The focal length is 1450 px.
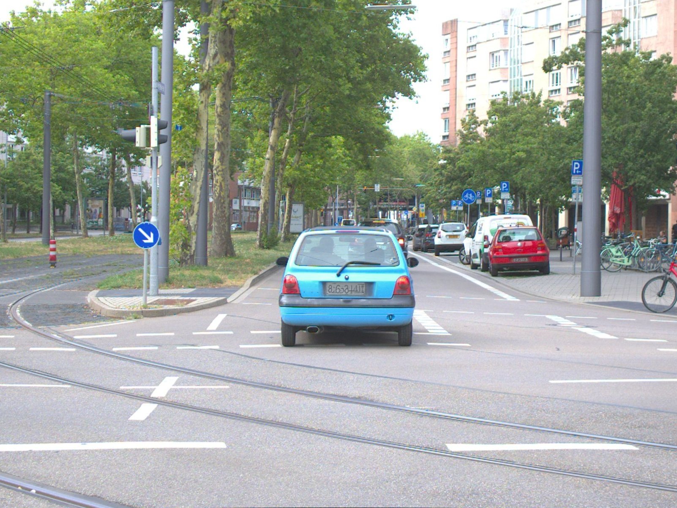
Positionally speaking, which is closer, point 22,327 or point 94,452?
point 94,452

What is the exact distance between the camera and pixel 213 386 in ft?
45.7

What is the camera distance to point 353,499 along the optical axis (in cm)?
813

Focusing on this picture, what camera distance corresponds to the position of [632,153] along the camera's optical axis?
182 feet

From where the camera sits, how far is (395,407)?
1249 centimetres

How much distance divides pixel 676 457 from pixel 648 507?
2.03m

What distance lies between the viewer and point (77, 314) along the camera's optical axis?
23251 mm

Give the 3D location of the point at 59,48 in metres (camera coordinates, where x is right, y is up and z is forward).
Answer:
(-14.56, 10.65, 75.44)

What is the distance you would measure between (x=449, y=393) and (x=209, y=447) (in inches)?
148

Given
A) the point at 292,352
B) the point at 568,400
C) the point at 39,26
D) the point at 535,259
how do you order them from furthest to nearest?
the point at 39,26 → the point at 535,259 → the point at 292,352 → the point at 568,400

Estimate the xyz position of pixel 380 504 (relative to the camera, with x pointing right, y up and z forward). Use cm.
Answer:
(23, -138, 806)

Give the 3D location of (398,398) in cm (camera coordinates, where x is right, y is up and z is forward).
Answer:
(54, -127, 1293)

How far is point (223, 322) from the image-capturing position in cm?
2104

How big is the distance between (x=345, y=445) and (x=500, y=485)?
1.89m

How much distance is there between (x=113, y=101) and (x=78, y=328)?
192ft

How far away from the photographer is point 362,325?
1615cm

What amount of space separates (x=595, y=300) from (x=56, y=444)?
22.2m

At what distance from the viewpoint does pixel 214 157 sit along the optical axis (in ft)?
112

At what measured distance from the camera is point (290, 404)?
12510 millimetres

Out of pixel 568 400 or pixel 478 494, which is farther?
pixel 568 400

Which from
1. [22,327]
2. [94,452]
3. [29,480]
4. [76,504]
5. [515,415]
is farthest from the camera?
[22,327]

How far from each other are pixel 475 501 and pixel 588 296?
24707mm

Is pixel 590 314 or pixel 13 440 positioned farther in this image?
pixel 590 314
